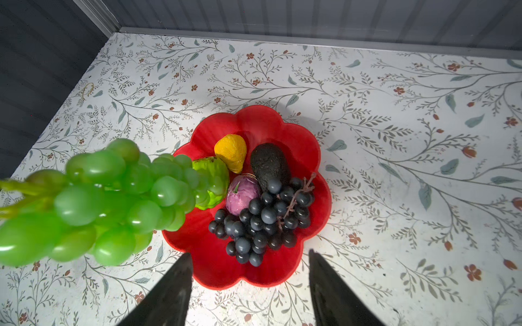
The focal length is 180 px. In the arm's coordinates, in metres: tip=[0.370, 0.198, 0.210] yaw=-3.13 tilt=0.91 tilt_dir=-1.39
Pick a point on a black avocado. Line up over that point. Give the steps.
Black avocado: at (269, 163)
Going straight down, the gripper lands at: (276, 253)
Offset right in the image ≈ -0.002 m
Offset up in the image ≈ 0.110 m
Image right, in the arm's axes = (cos(yaw), sin(yaw)) = (cos(-3.13), sin(-3.13)) = (-1.000, -0.012)
Image up, in the arm's axes = (-sin(yaw), cos(yaw)) = (0.012, -1.000)
Move = offset right * image right + offset up * image up = -0.002 * (-1.000, -0.012) + 0.110 * (0.012, -1.000) = (0.003, -0.110) m
Target = tip + move = (0.370, 0.198) + (0.003, -0.110) = (0.373, 0.088) m
Length of the move = sqrt(0.003^2 + (-0.110)^2) = 0.110 m
Lined up to begin with (within 0.02 m)? 0.110 >= 0.02, so no
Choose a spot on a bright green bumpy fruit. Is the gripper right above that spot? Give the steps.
Bright green bumpy fruit: at (214, 166)
Going straight down, the gripper lands at: (276, 253)
Offset right in the image ≈ -0.080 m
Offset up in the image ≈ 0.108 m
Image right, in the arm's axes = (cos(yaw), sin(yaw)) = (cos(-3.13), sin(-3.13)) = (-1.000, -0.012)
Image up, in the arm's axes = (-sin(yaw), cos(yaw)) = (0.012, -1.000)
Move = offset right * image right + offset up * image up = -0.080 * (-1.000, -0.012) + 0.108 * (0.012, -1.000) = (0.081, -0.107) m
Target = tip + move = (0.370, 0.198) + (0.081, -0.107) = (0.451, 0.091) m
Length of the move = sqrt(0.081^2 + (-0.107)^2) = 0.134 m
Lined up (within 0.02 m)? 0.134 >= 0.02, so no
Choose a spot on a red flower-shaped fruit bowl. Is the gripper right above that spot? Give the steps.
Red flower-shaped fruit bowl: at (258, 124)
Going straight down, the gripper lands at: (276, 253)
Offset right in the image ≈ -0.019 m
Offset up in the image ≈ 0.188 m
Image right, in the arm's axes = (cos(yaw), sin(yaw)) = (cos(-3.13), sin(-3.13)) = (-1.000, -0.012)
Image up, in the arm's axes = (-sin(yaw), cos(yaw)) = (0.012, -1.000)
Move = offset right * image right + offset up * image up = -0.019 * (-1.000, -0.012) + 0.188 * (0.012, -1.000) = (0.021, -0.188) m
Target = tip + move = (0.370, 0.198) + (0.021, -0.188) = (0.391, 0.010) m
Length of the move = sqrt(0.021^2 + (-0.188)^2) = 0.189 m
Lined up (within 0.02 m)? 0.189 >= 0.02, so no
